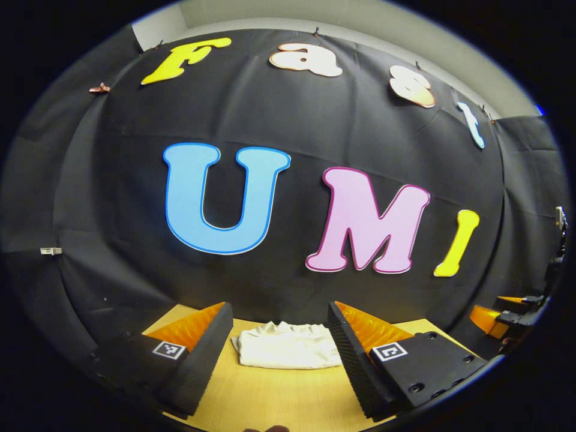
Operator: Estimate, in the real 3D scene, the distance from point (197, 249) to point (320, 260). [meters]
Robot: approximately 0.325 m
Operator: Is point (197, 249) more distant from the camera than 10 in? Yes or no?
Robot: yes
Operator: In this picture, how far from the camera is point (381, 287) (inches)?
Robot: approximately 20.5 in
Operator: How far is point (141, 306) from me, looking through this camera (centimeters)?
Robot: approximately 49.6 cm
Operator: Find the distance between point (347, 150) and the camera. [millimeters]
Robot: approximately 445 mm
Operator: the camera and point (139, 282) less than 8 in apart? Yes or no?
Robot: no
